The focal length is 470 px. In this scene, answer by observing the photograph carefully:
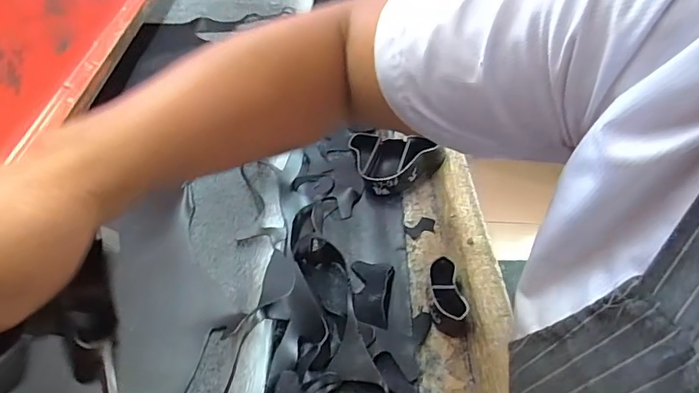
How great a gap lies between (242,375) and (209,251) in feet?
0.497

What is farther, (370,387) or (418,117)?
(370,387)

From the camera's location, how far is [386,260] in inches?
21.24

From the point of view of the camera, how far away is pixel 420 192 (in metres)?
0.626

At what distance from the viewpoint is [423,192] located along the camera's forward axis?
626 mm

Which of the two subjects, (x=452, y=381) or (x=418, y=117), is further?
(x=452, y=381)

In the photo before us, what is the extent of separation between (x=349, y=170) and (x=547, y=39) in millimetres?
455

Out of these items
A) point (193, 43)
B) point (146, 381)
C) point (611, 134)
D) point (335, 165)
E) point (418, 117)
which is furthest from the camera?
point (193, 43)

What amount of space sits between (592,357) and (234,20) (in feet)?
2.763

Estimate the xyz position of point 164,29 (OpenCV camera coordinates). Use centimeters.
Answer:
(-34.0, -30.7, 86.5)

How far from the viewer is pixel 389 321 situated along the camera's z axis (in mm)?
485

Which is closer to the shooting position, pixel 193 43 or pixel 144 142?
pixel 144 142

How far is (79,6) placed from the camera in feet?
2.011

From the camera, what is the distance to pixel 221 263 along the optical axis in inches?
19.96

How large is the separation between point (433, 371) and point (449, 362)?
0.061ft

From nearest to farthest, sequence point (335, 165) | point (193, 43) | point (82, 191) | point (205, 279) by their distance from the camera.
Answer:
point (82, 191) < point (205, 279) < point (335, 165) < point (193, 43)

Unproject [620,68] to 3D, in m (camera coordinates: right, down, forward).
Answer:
(0.117, -0.055, 0.203)

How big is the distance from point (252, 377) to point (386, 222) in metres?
0.251

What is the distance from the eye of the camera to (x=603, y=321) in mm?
217

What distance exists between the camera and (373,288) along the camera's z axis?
1.670ft

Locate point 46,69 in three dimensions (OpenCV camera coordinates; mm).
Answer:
(-355, -149, 551)

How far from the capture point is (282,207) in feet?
1.874

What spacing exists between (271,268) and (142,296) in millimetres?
126
